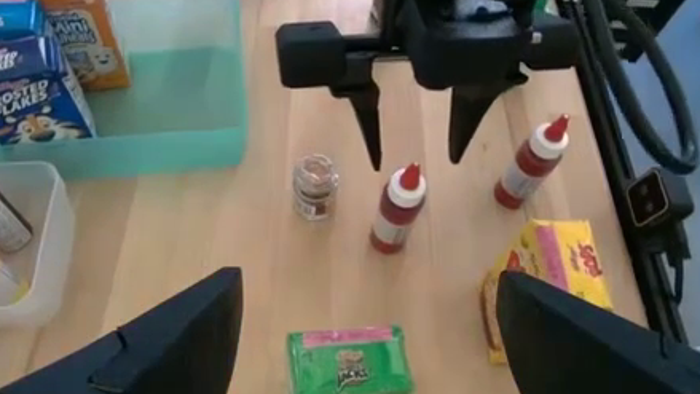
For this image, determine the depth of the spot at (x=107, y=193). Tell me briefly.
47.5 cm or so.
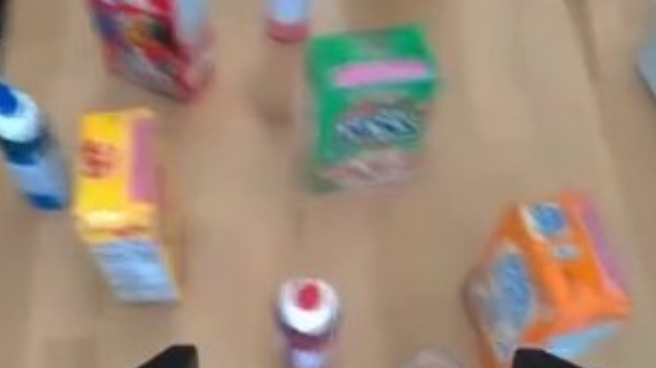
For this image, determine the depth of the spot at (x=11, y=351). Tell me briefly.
44.3 cm or so.
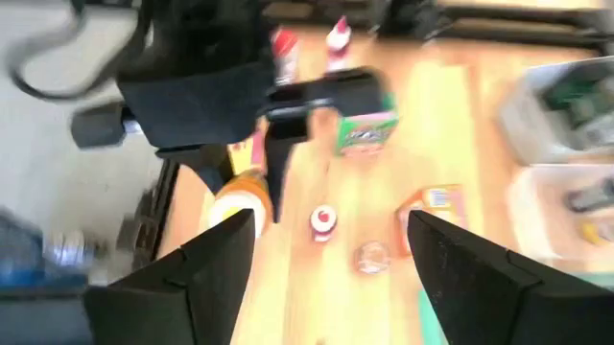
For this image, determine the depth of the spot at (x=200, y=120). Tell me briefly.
12.6 cm or so.
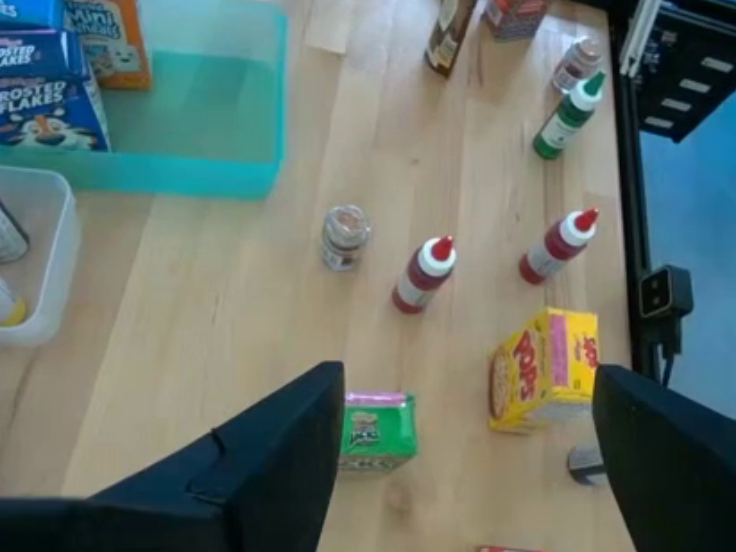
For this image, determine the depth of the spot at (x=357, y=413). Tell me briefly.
36.2 cm or so.
